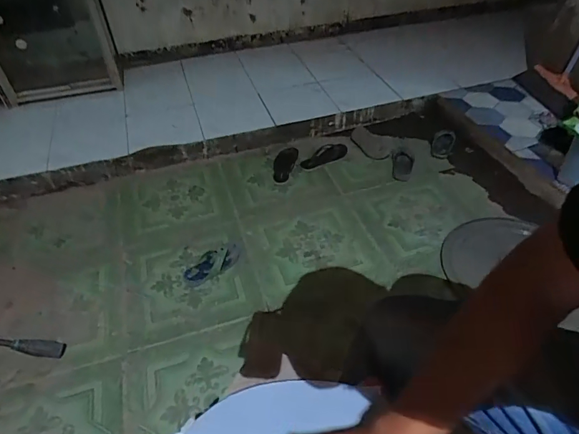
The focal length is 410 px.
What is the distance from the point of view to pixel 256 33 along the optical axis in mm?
2150

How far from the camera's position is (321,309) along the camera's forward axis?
45.63 inches

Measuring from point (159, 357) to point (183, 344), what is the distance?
0.07m

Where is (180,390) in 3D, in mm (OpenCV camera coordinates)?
(-266, 423, 1008)

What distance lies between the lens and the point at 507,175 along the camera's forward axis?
56.91 inches

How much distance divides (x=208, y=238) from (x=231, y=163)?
38.0 cm

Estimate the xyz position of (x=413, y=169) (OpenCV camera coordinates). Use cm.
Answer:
(47.6, -18.1, 158.6)

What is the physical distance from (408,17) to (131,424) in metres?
1.99

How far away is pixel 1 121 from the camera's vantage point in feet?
5.80

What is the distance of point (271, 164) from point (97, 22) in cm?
98.5

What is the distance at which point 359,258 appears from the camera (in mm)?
1272

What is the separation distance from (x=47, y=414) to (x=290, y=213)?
2.868ft

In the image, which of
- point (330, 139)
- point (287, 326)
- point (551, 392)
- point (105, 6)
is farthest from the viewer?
point (105, 6)

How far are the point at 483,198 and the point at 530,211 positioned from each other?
0.503 feet

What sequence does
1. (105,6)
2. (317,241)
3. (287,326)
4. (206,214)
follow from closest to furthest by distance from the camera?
(287,326), (317,241), (206,214), (105,6)

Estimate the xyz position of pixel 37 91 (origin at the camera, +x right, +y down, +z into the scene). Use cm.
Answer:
(-110.8, -54.9, 181.1)

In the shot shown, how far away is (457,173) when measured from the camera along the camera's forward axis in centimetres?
153.7

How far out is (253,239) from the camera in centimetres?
134.8

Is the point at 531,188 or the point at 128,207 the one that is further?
the point at 128,207

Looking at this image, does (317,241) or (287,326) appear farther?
(317,241)

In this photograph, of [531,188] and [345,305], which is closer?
[345,305]

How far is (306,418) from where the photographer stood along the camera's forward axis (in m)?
0.52

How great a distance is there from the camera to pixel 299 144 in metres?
1.78
